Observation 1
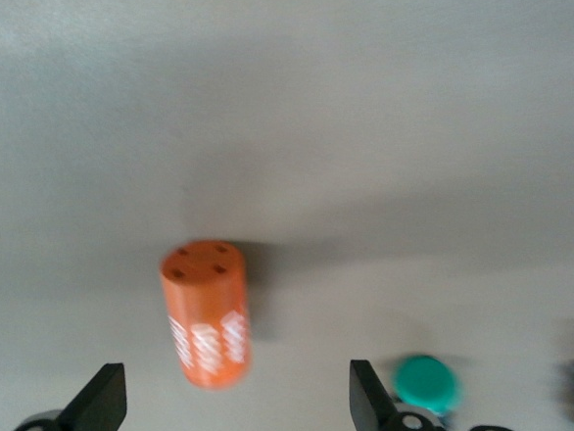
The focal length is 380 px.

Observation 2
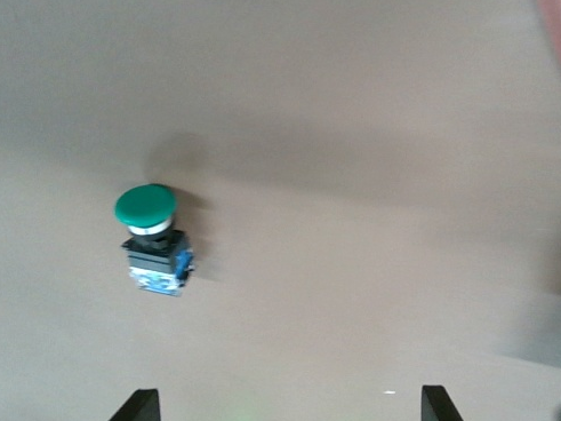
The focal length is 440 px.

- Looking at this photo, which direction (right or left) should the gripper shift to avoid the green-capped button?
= right
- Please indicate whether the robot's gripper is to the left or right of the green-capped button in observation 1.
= left
